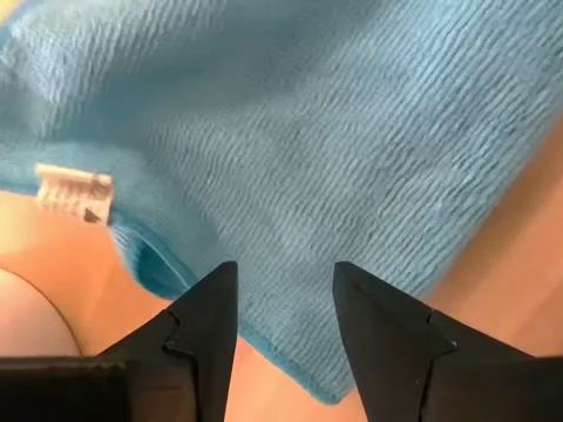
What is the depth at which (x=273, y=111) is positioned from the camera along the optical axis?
4.83 inches

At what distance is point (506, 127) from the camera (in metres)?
0.11

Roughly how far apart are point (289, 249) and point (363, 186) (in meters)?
0.03

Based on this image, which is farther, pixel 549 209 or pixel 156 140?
pixel 156 140

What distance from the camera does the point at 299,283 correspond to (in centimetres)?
13.2

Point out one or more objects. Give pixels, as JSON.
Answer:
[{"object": "white tag", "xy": [74, 191]}]

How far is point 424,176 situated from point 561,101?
0.123 ft

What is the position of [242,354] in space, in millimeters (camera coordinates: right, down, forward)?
(-15, 55, 145)

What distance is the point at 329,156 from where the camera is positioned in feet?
0.40

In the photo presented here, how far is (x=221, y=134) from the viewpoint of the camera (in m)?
0.13

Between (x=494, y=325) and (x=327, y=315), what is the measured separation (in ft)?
0.17

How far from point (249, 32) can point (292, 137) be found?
0.03 metres

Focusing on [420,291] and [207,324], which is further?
[420,291]

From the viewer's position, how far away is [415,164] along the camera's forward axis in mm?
114

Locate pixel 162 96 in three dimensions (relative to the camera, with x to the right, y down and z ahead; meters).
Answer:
(-0.040, -0.038, 0.125)

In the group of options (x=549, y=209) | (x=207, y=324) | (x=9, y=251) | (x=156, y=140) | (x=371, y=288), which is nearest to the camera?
(x=207, y=324)

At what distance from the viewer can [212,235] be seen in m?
0.13

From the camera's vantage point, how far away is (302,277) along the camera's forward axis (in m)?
0.13
